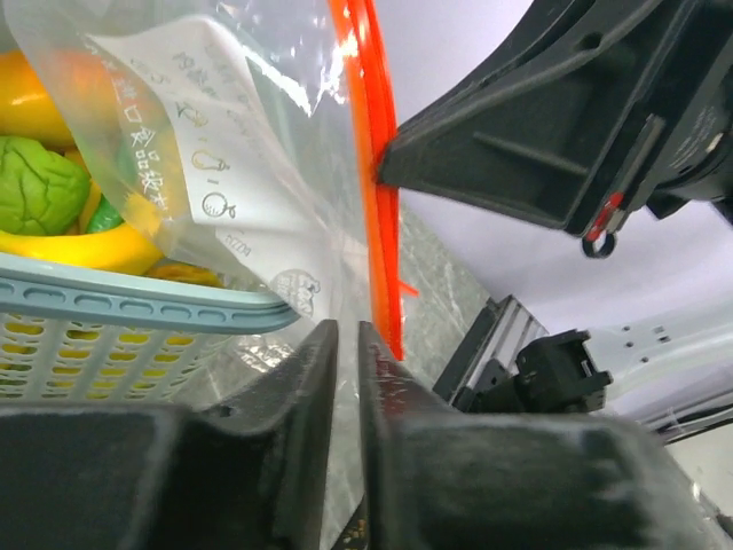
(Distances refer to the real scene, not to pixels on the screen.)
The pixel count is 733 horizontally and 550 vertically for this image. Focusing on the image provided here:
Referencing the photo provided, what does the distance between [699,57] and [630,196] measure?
49mm

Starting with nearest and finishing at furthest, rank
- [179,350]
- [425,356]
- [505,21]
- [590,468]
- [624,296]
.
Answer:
[590,468] < [179,350] < [425,356] < [505,21] < [624,296]

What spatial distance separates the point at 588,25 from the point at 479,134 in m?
0.049

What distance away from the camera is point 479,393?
0.539 metres

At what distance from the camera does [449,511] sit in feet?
0.100

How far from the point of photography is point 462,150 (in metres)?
0.155

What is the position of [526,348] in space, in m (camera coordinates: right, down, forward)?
(0.167, 0.074, 0.465)

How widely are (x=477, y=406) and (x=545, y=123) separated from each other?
0.421 meters

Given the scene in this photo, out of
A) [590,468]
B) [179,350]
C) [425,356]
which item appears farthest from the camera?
[425,356]

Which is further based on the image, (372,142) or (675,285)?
(675,285)

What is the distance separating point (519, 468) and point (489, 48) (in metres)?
0.727

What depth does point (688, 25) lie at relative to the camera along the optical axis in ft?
0.494

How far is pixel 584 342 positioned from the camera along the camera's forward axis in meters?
0.438

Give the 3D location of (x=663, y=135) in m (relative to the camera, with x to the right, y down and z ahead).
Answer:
(0.107, -0.051, 0.158)

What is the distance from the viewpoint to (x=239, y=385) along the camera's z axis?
1.214 ft

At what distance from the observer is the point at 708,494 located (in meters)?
0.772

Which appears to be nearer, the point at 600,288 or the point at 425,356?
the point at 425,356

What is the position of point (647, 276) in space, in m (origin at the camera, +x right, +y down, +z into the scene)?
(0.419, -0.002, 0.660)

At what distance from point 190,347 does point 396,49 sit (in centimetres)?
63.8

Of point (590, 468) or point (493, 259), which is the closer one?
point (590, 468)

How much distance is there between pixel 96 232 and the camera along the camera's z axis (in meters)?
0.284

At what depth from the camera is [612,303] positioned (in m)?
0.697

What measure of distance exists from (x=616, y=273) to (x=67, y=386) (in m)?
0.702
